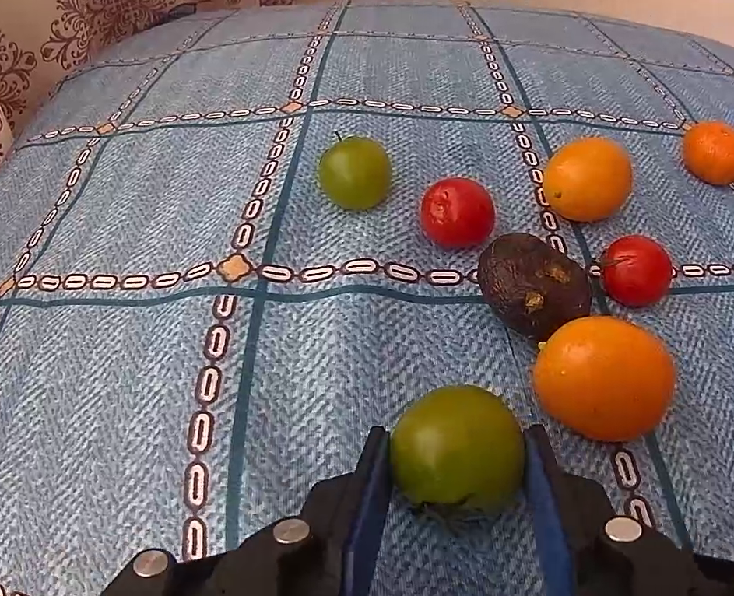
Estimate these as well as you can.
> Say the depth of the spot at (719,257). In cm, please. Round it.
It's roughly 18 centimeters from the lens.
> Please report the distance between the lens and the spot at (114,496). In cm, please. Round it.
Its depth is about 12 centimeters.
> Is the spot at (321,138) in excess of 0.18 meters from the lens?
Yep.
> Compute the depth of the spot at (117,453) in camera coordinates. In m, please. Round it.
It's roughly 0.13 meters from the lens.
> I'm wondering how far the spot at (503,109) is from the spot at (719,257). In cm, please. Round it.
Just about 15 centimeters.
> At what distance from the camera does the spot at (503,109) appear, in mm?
The spot at (503,109) sits about 259 millimeters away.
